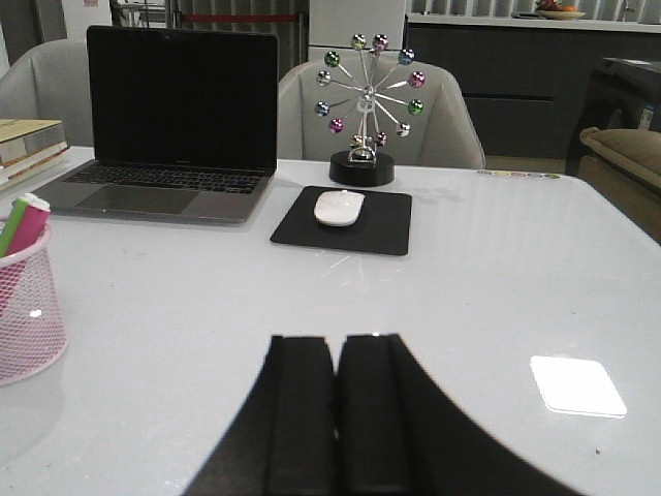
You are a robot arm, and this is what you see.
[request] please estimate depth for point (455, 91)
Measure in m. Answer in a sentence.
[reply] Looking through the camera, point (455, 91) is about 1.003 metres away.
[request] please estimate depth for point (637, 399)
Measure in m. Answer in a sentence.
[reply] Looking through the camera, point (637, 399) is about 0.378 metres away.
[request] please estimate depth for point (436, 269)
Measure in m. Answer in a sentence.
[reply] Looking through the camera, point (436, 269) is about 0.554 metres away.
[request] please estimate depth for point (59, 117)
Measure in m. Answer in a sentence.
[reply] Looking through the camera, point (59, 117) is about 1.182 metres away.
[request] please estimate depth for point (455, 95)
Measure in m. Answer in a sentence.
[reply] Looking through the camera, point (455, 95) is about 0.996 metres away.
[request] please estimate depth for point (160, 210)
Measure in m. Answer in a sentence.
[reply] Looking through the camera, point (160, 210) is about 0.651 metres away.
